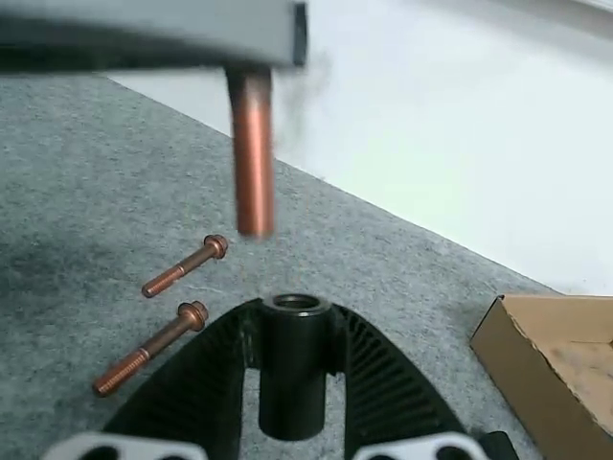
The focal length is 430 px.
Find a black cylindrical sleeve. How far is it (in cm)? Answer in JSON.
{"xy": [292, 375], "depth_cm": 11.4}
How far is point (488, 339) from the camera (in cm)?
31.4
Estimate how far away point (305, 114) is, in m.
0.486
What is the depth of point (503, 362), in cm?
29.9
